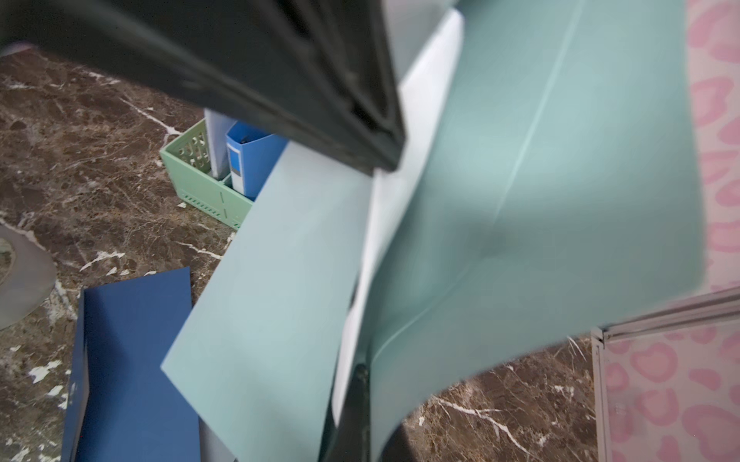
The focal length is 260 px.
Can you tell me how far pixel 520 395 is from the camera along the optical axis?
415 mm

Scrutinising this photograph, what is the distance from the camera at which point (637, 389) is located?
1.613 feet

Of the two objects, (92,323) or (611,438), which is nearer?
(92,323)

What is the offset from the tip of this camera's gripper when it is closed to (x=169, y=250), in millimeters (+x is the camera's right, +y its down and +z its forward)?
(-270, -28, 257)

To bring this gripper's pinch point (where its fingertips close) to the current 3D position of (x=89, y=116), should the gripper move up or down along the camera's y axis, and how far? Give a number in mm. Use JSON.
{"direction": "up", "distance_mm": 220}

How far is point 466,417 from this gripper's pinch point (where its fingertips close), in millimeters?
370

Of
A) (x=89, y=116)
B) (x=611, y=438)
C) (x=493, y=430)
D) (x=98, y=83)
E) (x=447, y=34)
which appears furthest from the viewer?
(x=611, y=438)

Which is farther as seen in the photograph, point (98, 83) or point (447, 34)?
point (98, 83)

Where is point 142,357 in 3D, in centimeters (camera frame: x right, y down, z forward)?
(-25.2, 13.1, 29.0)

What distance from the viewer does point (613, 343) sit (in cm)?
56.9

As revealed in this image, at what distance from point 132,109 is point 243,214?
297mm

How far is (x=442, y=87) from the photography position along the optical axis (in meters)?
0.07

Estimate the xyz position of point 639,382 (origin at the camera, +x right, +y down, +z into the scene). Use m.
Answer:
(0.522, 0.268, 0.494)

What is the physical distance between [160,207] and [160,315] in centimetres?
15.1

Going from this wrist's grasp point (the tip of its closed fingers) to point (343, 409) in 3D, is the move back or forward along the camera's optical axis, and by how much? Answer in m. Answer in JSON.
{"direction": "back", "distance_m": 0.023}

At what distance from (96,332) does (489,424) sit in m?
0.51

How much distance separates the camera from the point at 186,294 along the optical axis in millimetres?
330

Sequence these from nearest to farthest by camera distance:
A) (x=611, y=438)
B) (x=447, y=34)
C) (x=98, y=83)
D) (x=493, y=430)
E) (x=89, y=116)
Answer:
(x=447, y=34) < (x=493, y=430) < (x=89, y=116) < (x=98, y=83) < (x=611, y=438)

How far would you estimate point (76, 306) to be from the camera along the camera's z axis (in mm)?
295

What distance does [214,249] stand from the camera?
37.1cm

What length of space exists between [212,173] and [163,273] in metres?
0.14

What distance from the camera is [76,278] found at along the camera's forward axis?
0.31 m

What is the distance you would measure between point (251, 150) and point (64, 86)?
41.2 cm

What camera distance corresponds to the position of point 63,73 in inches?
16.77

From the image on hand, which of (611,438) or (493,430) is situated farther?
(611,438)

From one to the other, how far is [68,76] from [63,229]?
27.9cm

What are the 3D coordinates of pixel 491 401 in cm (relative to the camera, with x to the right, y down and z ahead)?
(19.0, 24.2, 39.5)
